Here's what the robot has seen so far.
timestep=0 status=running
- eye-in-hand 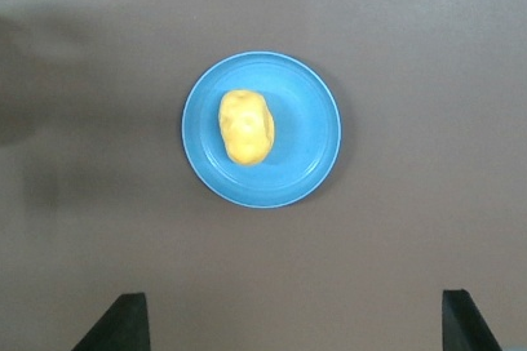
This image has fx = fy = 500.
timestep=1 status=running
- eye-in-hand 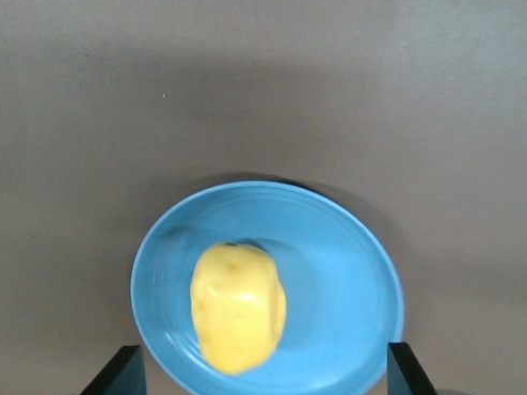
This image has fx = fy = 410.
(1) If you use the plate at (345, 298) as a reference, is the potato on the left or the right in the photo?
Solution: left
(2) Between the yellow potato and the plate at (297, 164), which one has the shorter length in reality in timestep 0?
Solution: yellow potato
